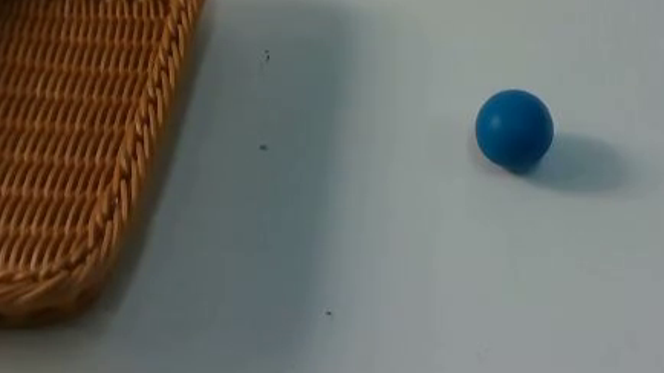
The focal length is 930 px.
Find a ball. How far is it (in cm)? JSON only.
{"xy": [513, 127], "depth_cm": 48.2}
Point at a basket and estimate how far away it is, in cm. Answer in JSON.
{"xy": [159, 124], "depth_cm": 44.8}
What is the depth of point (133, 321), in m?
0.440
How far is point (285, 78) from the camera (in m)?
0.545
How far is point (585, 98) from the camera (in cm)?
54.1
